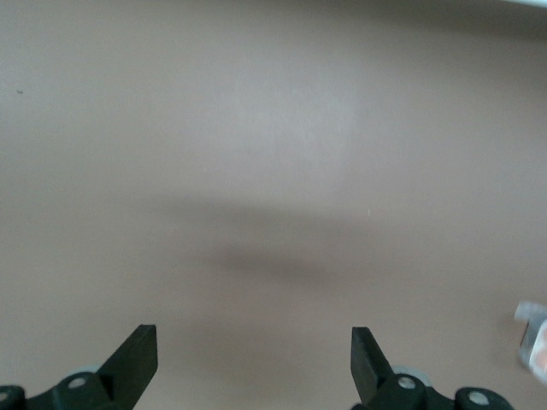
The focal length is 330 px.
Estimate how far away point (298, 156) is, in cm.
53.2
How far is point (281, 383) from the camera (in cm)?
59.4
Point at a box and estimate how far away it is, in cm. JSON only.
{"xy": [532, 336], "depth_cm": 55.6}
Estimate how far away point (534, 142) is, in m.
0.52
